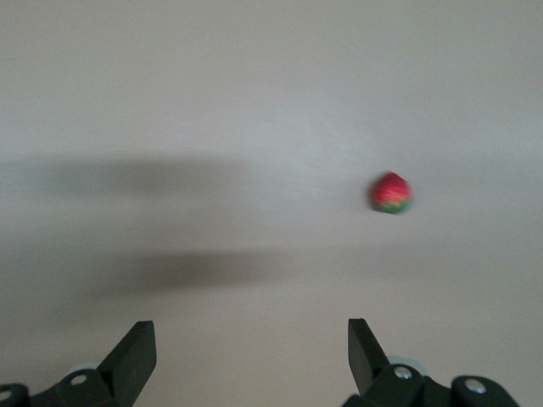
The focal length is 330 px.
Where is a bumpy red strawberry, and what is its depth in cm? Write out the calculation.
Position in the image: (391, 194)
Endpoints: (377, 210), (405, 181)
Span in the image = sqrt((405 - 377)**2 + (210 - 181)**2) = 40 px
True span ~ 3.4 cm
Distance from the camera = focal length * true span / span in the image = 330 * 3.4 / 40 = 28.1 cm
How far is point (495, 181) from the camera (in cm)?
32.1
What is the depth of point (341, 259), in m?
0.31
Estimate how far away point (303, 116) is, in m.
0.29
